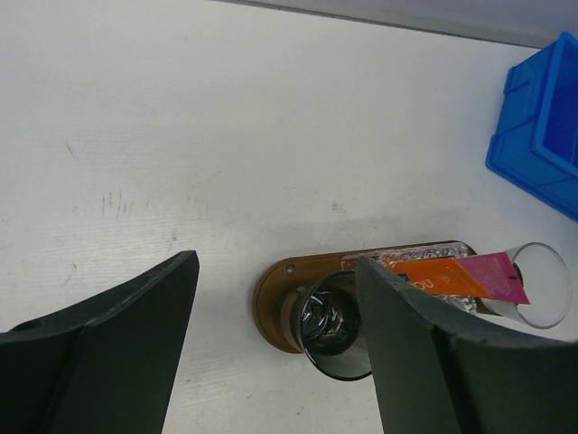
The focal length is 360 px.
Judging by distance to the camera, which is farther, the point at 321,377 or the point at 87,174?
the point at 321,377

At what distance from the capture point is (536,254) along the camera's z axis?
14.20 inches

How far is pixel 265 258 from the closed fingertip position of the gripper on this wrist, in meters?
0.251

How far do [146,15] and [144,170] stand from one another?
180mm

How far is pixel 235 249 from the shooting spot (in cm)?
39.0

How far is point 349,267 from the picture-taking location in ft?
1.304

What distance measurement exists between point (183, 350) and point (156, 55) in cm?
32.0

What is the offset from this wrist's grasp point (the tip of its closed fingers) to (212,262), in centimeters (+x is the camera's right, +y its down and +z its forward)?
(-7.5, 2.7, 23.1)

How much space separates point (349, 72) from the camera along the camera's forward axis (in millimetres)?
470

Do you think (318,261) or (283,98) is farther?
(283,98)

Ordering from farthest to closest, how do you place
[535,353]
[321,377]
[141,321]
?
[321,377] → [141,321] → [535,353]

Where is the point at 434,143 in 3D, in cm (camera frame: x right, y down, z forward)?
(20.8, -10.9, 49.7)

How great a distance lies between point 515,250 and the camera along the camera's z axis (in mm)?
340

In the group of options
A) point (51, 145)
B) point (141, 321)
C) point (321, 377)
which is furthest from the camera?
point (321, 377)

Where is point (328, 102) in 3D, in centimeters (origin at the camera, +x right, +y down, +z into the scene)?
(5.3, -15.1, 45.3)

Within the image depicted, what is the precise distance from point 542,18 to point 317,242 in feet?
1.801

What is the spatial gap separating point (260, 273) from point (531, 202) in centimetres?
43.8

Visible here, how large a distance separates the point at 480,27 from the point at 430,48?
0.132 meters

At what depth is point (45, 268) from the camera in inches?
13.06

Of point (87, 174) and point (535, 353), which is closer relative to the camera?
point (535, 353)

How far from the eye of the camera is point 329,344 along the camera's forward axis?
328mm

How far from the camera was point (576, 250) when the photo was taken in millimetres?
555

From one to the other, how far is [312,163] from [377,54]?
0.194m

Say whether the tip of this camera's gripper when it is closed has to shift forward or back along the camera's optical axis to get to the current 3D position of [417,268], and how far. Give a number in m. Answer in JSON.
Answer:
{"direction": "forward", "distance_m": 0.147}

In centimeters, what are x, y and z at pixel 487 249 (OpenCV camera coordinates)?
(28.3, 4.0, 49.9)

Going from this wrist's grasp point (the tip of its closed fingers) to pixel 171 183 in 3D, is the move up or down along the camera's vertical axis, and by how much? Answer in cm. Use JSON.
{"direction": "up", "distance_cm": 5.7}

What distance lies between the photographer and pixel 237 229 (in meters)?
0.394
